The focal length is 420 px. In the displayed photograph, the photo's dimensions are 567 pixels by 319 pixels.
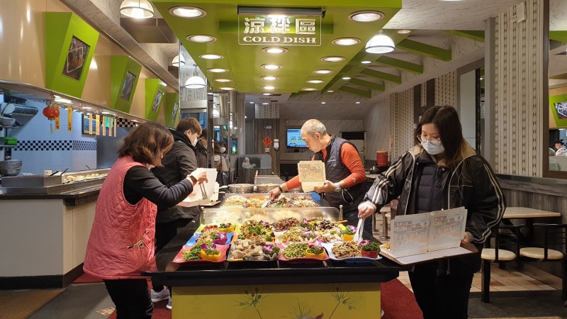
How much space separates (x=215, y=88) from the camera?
22.4ft

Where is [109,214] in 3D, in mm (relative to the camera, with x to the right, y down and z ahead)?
(-1050, 331, 2539)

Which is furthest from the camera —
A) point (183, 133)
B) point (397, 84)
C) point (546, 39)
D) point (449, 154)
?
point (397, 84)

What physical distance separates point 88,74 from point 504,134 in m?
6.35

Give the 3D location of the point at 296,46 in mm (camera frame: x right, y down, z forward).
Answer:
(124, -1068, 3979)

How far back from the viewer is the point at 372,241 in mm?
2611

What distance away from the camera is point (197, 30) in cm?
371

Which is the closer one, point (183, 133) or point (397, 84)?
point (183, 133)

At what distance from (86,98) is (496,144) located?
20.7 ft

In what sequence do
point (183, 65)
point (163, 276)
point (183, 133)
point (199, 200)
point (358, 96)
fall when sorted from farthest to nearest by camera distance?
point (358, 96) > point (183, 65) > point (183, 133) > point (199, 200) > point (163, 276)

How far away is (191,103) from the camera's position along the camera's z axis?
22.7 feet

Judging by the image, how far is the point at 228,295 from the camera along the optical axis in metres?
2.15

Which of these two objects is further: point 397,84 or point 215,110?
point 397,84

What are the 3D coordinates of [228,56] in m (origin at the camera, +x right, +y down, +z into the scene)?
(-0.60, -1.13, 4.59)

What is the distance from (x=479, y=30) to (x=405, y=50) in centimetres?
252

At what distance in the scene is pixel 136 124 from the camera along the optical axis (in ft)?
35.7

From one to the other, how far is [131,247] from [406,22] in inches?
205

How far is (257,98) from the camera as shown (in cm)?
1596

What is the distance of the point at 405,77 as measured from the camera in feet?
38.7

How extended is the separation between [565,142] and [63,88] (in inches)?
247

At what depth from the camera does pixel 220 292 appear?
2.15 m

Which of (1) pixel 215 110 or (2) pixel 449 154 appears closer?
(2) pixel 449 154

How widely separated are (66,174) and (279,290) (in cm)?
658
